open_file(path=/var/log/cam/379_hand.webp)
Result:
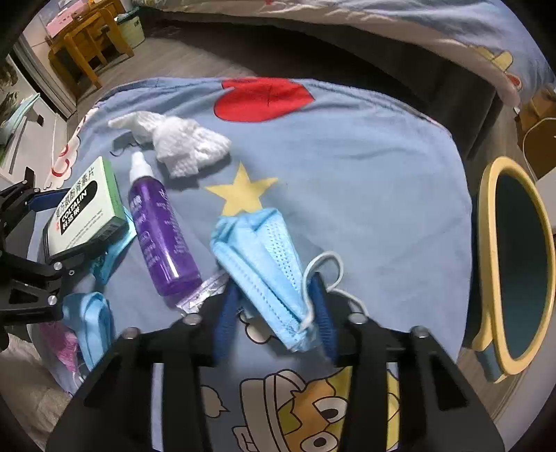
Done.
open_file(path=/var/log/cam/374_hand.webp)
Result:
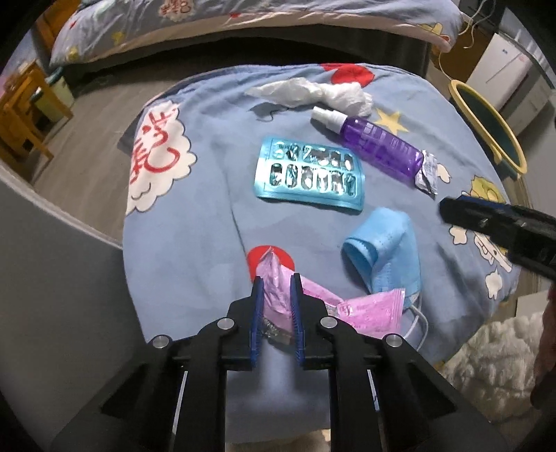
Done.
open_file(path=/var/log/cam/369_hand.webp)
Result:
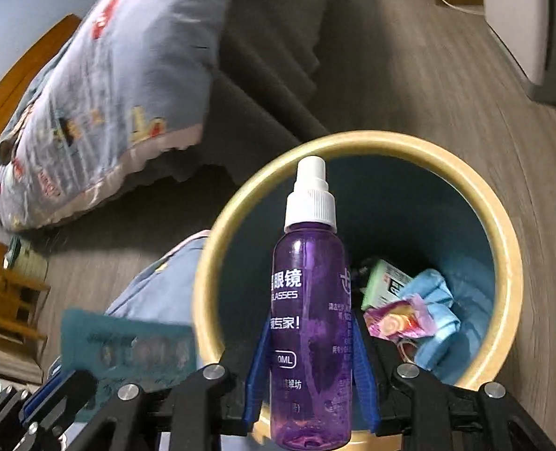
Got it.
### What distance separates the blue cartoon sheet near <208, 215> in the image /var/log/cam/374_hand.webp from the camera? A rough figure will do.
7 inches

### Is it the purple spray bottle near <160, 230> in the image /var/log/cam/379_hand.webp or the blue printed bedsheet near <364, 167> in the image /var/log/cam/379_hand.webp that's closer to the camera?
the purple spray bottle

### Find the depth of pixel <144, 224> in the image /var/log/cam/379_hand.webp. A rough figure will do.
5 inches

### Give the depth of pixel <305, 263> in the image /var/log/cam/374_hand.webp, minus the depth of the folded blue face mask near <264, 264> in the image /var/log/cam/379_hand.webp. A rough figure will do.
2 inches

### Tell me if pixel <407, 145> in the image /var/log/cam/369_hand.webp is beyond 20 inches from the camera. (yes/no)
no

